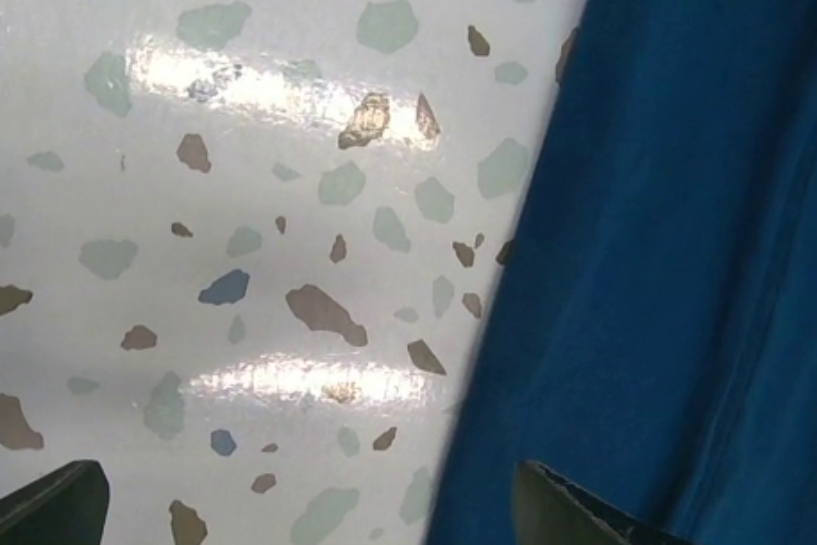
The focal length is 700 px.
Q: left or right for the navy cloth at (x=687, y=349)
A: Right, I think.
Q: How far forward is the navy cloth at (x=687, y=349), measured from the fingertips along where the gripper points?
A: Roughly 9.5 cm.
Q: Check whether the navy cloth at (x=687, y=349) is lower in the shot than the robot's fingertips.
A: No.
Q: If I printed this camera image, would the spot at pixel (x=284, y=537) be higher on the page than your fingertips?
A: No.
